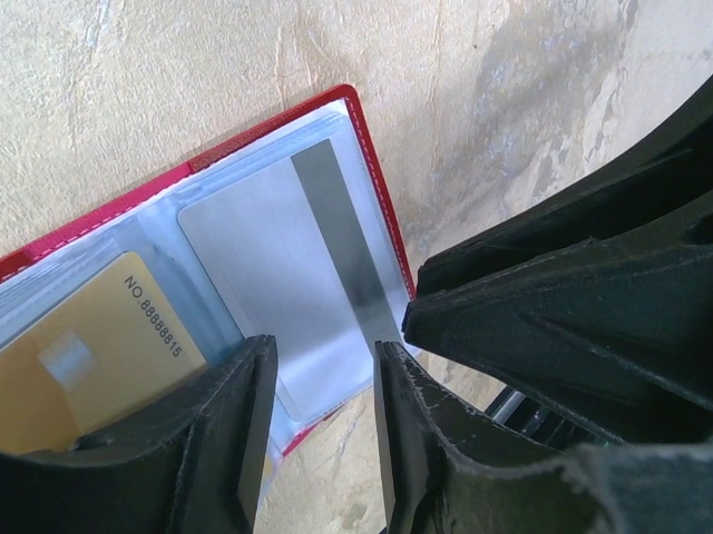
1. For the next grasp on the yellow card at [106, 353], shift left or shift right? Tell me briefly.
The yellow card at [106, 353] is positioned to the gripper's left.
